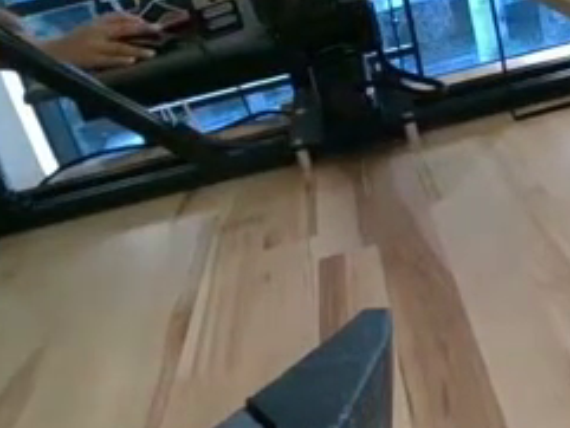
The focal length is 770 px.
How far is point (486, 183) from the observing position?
594 millimetres

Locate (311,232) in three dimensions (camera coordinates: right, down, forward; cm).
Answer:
(2.3, 1.5, 60.4)

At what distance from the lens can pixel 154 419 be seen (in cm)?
43.7

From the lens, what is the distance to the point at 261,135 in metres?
0.808

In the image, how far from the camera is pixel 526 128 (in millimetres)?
678

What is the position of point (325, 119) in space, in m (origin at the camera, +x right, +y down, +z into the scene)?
(0.042, -0.092, 0.754)

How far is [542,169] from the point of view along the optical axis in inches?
23.30

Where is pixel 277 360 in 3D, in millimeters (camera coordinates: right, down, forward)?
(-2, 85, 453)

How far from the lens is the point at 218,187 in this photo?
0.765 metres

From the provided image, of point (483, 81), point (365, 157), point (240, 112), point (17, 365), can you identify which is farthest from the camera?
point (240, 112)

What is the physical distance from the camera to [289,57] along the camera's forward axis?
2.449 ft

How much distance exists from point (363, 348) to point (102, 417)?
39.5cm

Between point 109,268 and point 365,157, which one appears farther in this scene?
point 365,157

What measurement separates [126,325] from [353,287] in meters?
0.160

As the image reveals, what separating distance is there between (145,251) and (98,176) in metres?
0.195

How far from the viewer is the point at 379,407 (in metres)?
0.088

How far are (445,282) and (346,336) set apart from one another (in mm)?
395

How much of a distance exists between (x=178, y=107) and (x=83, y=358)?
702 mm

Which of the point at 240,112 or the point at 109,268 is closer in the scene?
the point at 109,268

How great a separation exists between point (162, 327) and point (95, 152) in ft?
1.412

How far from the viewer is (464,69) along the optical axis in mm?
847

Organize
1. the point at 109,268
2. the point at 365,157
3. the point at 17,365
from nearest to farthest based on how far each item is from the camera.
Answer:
the point at 17,365, the point at 109,268, the point at 365,157
